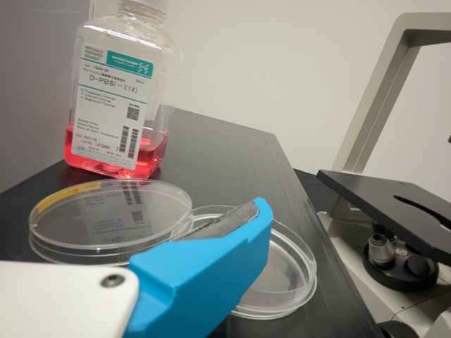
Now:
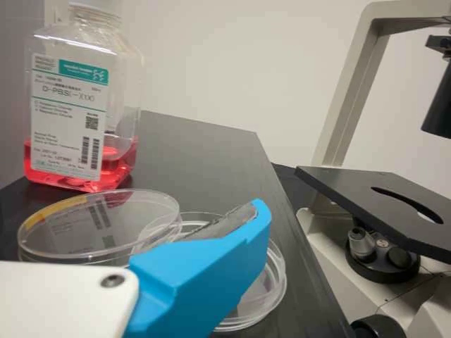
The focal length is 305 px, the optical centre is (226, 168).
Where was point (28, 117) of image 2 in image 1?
[73, 104]
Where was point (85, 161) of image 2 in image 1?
[123, 150]
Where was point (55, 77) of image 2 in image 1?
[102, 67]
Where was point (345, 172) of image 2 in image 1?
[366, 178]
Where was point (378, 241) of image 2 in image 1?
[397, 250]
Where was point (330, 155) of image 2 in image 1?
[351, 161]
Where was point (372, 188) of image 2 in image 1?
[394, 196]
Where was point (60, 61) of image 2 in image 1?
[109, 52]
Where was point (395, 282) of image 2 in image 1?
[412, 291]
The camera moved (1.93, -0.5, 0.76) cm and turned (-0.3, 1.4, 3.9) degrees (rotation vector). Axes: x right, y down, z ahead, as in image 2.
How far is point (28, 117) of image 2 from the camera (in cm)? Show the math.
Same point in image 1: (73, 104)
Lens distortion: small
With the camera's turn undone = (73, 104) rotated by (0.3, -1.4, -3.9) degrees = (59, 112)
Parallax in x = 59 − 28 = 31 px
Pixels from centre = 59 − 226 = -167 px
Depth = (focal length × move right − pixels from centre × move ahead) ÷ parallax = (305 × 1.93 − (-167) × 0.76) ÷ 31 = (588.65 − (-126.92)) ÷ 31 = 715.57 ÷ 31 = 23.1 cm
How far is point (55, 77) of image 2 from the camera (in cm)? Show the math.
Same point in image 1: (102, 67)
Lens distortion: small
With the camera's turn undone = (102, 67) rotated by (0.3, -1.4, -3.9) degrees = (86, 73)
Parallax in x = 86 − 55 = 31 px
Pixels from centre = 86 − 226 = -140 px
Depth = (focal length × move right − pixels from centre × move ahead) ÷ parallax = (305 × 1.93 − (-140) × 0.76) ÷ 31 = (588.65 − (-106.4)) ÷ 31 = 695.05 ÷ 31 = 22.4 cm
